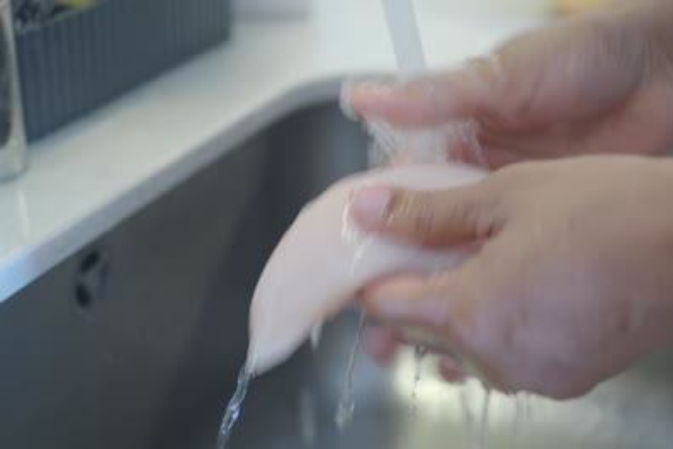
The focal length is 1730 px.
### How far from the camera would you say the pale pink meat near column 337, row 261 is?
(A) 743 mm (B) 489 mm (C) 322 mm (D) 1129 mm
(A)

